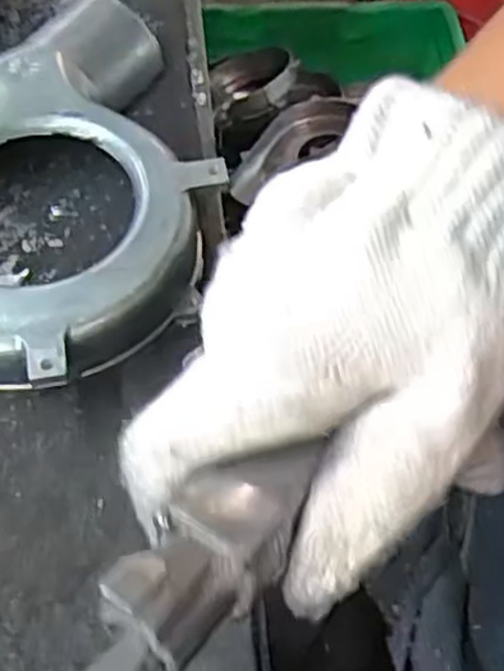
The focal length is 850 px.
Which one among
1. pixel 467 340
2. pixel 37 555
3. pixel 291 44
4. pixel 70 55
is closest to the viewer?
pixel 467 340

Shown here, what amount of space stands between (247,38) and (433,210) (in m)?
0.984

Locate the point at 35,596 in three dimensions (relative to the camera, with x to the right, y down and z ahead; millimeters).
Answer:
(-74, 89, 282)

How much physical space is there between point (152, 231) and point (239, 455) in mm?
155

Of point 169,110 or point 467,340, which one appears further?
point 169,110

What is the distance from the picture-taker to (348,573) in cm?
19.6

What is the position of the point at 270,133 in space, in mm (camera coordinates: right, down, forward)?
(22, -251, 1081)

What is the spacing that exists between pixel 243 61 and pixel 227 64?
0.023 m

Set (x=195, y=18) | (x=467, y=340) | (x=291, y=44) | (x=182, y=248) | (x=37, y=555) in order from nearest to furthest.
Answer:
(x=467, y=340), (x=37, y=555), (x=182, y=248), (x=195, y=18), (x=291, y=44)

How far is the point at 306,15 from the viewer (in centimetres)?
110.7

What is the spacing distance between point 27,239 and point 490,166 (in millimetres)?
223

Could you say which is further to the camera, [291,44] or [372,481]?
[291,44]

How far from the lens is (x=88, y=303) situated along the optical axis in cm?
31.3

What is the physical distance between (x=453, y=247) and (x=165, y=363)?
0.157 m

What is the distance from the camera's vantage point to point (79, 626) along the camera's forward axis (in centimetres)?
27.6

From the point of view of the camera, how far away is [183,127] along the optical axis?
0.397 meters

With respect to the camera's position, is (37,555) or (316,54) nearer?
(37,555)

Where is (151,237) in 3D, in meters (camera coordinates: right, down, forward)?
(-0.039, -0.038, 0.332)

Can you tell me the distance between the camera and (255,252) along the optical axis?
23.1 cm

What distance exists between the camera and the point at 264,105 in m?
1.079

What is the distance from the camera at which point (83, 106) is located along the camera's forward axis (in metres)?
0.366

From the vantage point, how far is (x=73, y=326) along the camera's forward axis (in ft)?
1.011
